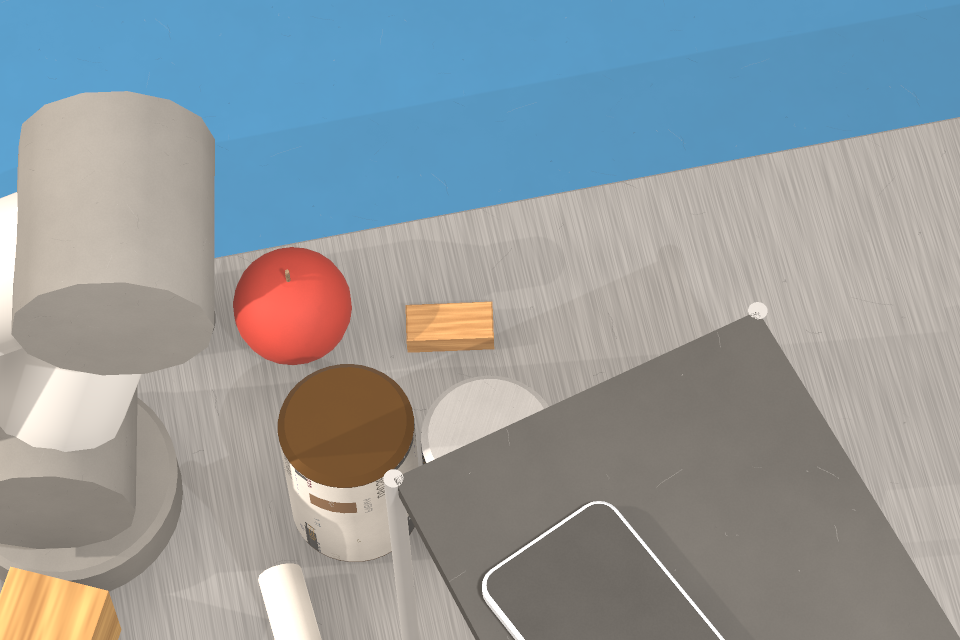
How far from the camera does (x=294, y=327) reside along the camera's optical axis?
1.690 m

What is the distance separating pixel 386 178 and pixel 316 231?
8.2 centimetres

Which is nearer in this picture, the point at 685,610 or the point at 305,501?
the point at 685,610

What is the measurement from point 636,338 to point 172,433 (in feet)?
0.907

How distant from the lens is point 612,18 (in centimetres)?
273.7

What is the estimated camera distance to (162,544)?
65.97 inches

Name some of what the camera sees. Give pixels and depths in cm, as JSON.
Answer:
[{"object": "can", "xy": [345, 457], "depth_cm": 158.9}]

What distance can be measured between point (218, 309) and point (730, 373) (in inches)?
18.08

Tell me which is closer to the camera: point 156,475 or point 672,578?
point 672,578

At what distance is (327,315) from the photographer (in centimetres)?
169.6

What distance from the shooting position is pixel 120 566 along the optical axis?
165.0 cm

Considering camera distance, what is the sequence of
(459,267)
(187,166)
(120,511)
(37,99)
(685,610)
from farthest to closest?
(37,99) → (459,267) → (120,511) → (187,166) → (685,610)

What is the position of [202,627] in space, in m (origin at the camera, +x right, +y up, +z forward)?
(-0.156, -0.172, 1.664)

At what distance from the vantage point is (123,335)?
1.412 metres

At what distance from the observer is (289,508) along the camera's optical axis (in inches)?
66.79

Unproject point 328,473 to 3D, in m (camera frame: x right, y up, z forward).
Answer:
(-0.081, -0.082, 1.585)

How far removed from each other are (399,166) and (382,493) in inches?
42.81

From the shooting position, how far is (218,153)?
267.8cm
